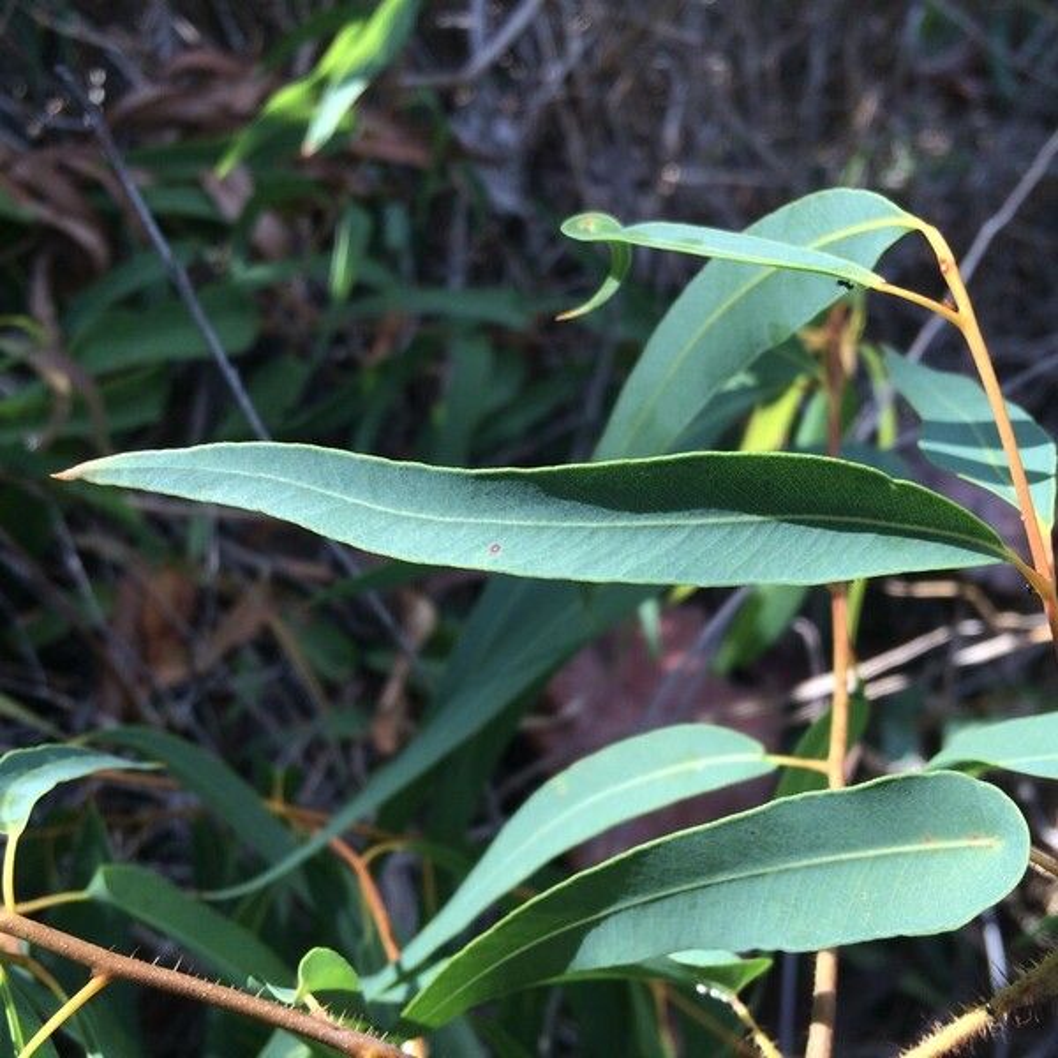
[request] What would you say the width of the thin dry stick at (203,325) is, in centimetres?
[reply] ~0.3 centimeters
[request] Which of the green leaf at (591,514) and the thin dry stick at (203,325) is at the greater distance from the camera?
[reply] the thin dry stick
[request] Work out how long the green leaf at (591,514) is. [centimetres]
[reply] ~11.8 centimeters
